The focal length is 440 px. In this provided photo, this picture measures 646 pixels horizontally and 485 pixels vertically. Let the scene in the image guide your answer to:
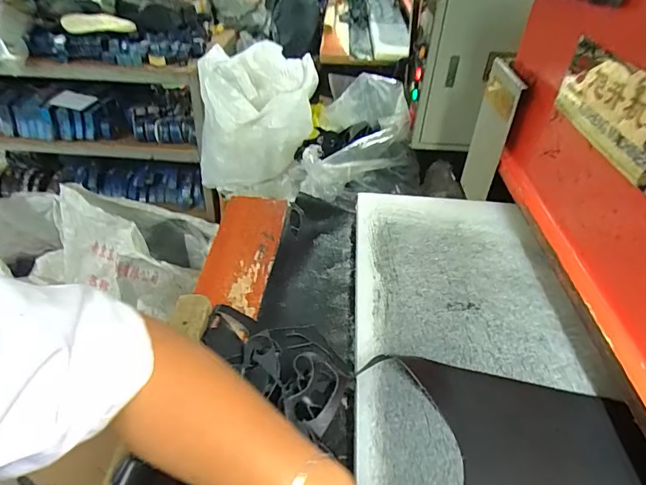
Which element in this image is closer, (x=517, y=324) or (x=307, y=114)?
(x=517, y=324)

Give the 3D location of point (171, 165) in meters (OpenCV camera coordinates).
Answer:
(-0.565, -0.287, 1.637)

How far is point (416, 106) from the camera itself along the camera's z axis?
1284 mm

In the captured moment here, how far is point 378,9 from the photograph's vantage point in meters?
2.178

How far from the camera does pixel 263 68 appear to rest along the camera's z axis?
1.304 m

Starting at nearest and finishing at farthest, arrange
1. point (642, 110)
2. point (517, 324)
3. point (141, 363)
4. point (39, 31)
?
point (141, 363) < point (642, 110) < point (517, 324) < point (39, 31)

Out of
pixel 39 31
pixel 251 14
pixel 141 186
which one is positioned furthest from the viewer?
pixel 251 14

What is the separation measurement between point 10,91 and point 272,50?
2.616 ft

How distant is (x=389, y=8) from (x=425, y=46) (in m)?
1.160

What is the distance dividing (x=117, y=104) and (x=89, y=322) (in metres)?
1.285

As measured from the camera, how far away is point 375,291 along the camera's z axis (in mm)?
627

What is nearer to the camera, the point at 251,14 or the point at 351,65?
the point at 351,65

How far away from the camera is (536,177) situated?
28.62 inches

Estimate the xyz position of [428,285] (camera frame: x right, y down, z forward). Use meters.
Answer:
(0.156, 0.064, 0.650)

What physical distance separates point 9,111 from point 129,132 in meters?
0.348

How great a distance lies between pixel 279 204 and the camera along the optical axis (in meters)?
0.810

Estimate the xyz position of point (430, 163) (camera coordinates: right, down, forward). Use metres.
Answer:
(0.353, -0.257, 1.434)

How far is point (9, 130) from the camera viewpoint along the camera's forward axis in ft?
4.596

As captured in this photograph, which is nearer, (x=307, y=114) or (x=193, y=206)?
(x=307, y=114)

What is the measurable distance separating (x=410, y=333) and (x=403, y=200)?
0.301 metres

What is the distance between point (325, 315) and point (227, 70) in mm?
907

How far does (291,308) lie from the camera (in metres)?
0.629

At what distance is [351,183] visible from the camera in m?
1.247
